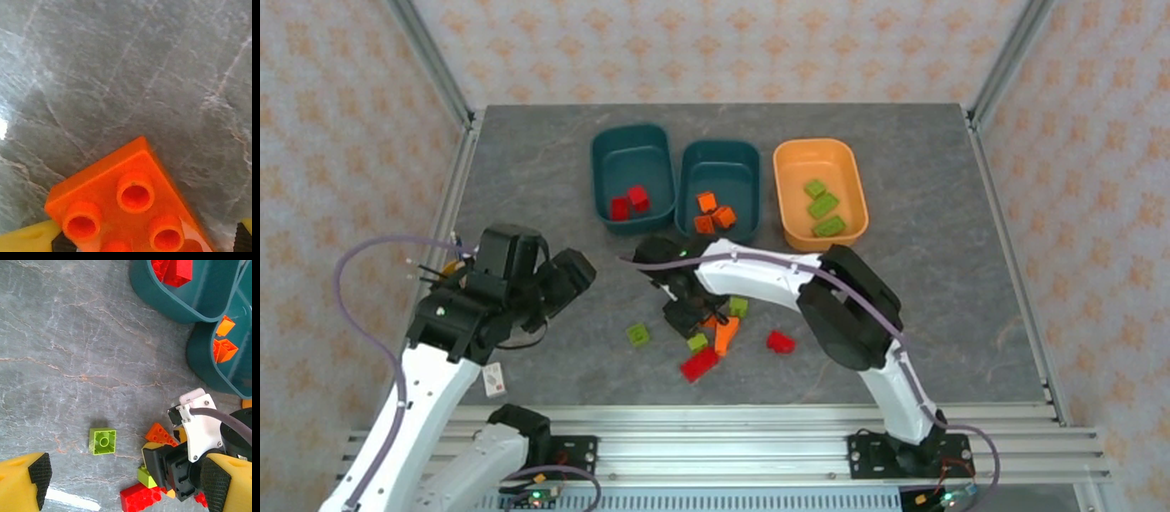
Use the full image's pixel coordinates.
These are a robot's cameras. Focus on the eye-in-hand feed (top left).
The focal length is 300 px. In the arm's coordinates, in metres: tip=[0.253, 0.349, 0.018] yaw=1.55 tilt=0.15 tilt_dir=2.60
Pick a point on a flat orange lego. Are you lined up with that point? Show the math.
Flat orange lego: at (136, 233)
Spot straight below the gripper: (155, 232)
Offset right in the picture ≈ -0.006 m
Offset up in the picture ≈ 0.007 m
Picture right, in the arm's axes = (cos(yaw), sin(yaw)) = (cos(1.55), sin(1.55)) = (0.021, 1.000)
Picture up, in the arm's axes = (-sin(yaw), cos(yaw)) = (-1.000, 0.021)
Move = offset right * picture right + offset up * picture up = -0.006 * (0.021, 1.000) + 0.007 * (-1.000, 0.021) = (-0.007, -0.006) m
Goal = tip + move = (0.253, 0.349) + (-0.007, -0.006) = (0.246, 0.343) m
Length of the move = sqrt((-0.007)^2 + (-0.006)^2) = 0.009 m
Lined up (within 0.02 m)? 0.009 < 0.02, so yes
